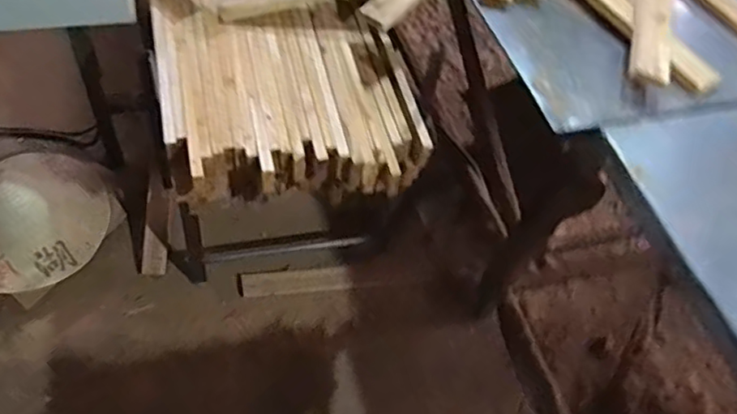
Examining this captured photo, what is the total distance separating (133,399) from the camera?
50.89 inches

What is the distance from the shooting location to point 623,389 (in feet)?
4.79

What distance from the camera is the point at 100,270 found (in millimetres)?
1420

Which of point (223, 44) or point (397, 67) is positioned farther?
point (397, 67)

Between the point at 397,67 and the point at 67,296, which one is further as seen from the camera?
the point at 67,296

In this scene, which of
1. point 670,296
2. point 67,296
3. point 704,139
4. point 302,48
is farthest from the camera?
point 670,296

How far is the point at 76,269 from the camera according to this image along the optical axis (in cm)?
136.2

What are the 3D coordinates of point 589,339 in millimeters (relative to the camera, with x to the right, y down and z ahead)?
(534, 327, 1522)

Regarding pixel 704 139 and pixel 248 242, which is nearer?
pixel 704 139

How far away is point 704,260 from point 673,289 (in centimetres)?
84.6

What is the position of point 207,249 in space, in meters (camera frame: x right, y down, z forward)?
(-0.420, 0.111, 1.492)

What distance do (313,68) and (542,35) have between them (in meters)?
0.41

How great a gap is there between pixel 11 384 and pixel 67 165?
1.832 feet

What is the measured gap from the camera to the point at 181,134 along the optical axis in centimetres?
96.8

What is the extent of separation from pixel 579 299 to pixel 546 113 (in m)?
0.71

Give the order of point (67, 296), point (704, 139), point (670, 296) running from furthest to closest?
1. point (670, 296)
2. point (67, 296)
3. point (704, 139)

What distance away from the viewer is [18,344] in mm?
1309

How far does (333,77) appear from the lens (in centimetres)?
109.9

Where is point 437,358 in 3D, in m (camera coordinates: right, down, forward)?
(0.166, 0.382, 1.504)

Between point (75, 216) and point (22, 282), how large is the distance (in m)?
0.20

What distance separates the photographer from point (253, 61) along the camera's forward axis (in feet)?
3.60

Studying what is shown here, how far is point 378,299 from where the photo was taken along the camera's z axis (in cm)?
157.7

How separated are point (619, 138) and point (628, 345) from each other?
2.273ft
